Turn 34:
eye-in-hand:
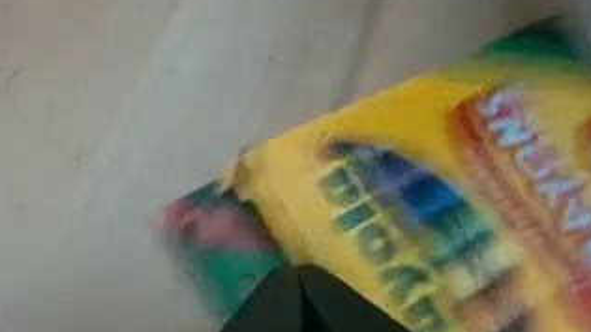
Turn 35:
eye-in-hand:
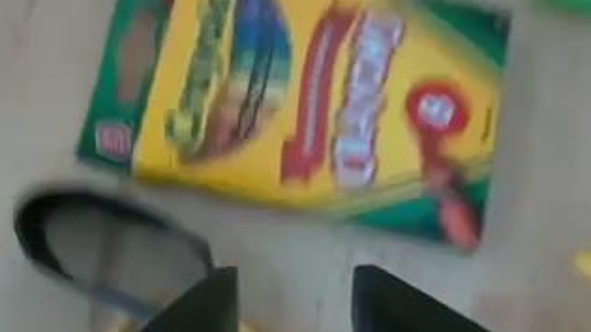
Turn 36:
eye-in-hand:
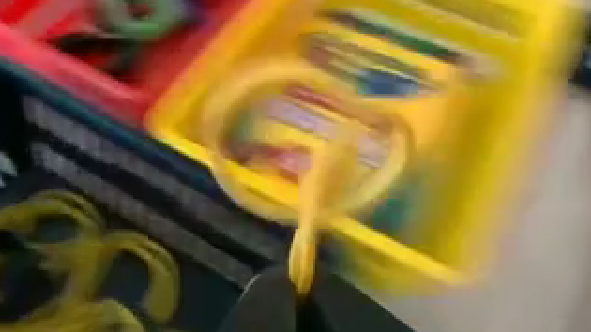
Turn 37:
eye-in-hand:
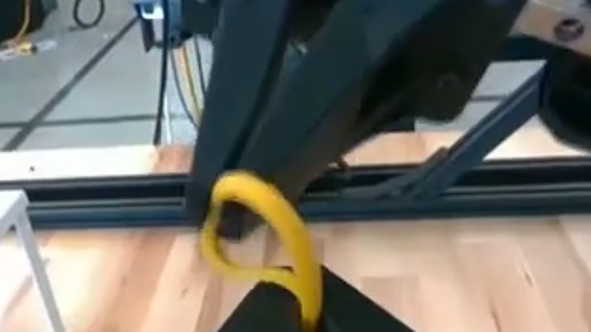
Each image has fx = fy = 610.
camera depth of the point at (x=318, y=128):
103 mm
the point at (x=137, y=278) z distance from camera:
524 mm
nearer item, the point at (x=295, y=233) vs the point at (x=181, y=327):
The point at (x=295, y=233)
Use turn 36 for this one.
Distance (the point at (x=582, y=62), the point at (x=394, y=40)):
288 mm
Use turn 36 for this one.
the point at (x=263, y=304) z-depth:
86 mm
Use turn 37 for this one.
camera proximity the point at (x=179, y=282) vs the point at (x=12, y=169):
The point at (x=179, y=282)
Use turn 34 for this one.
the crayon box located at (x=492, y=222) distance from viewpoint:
121 mm
